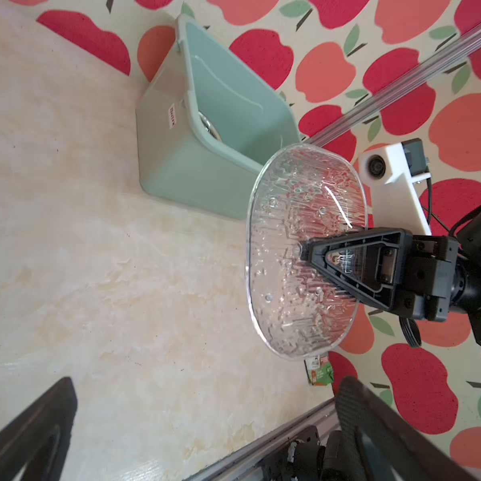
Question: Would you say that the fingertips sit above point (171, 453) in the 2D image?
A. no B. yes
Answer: B. yes

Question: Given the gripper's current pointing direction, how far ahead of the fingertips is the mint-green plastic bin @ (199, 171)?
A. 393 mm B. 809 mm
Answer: A. 393 mm

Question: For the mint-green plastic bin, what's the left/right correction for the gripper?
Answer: Left: 10 mm.

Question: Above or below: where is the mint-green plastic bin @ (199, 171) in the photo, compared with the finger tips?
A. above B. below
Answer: A. above

